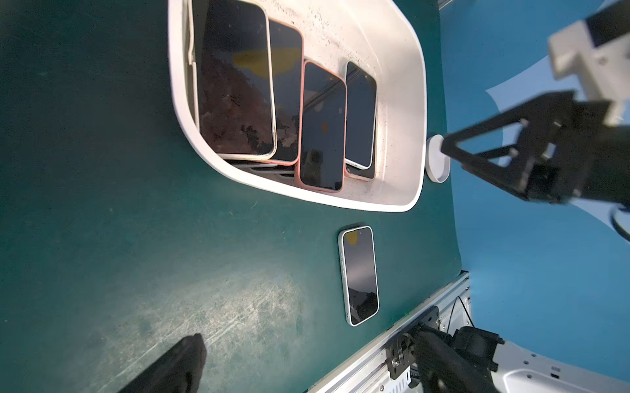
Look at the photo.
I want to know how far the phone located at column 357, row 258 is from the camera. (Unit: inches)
14.4 in
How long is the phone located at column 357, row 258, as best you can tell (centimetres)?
15.0 cm
